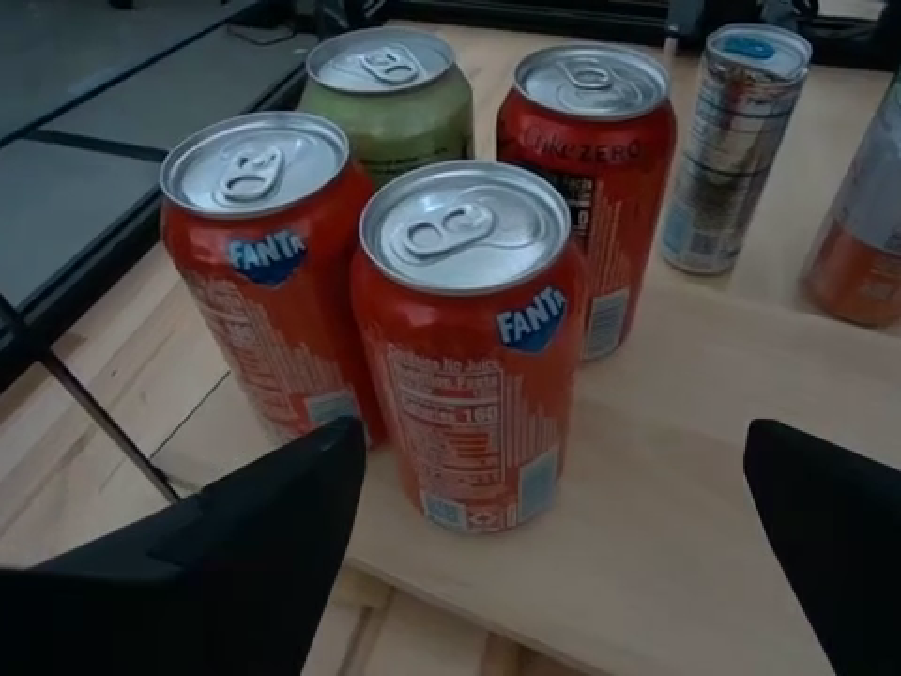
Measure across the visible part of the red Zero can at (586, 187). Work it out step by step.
Real span ~ 13.1 cm
Edge pixels: (586, 44), (586, 359)
Apparent span = 359 - 44 = 315 px
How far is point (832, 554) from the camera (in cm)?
8.4
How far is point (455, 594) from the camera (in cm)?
21.9
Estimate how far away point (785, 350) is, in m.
0.294
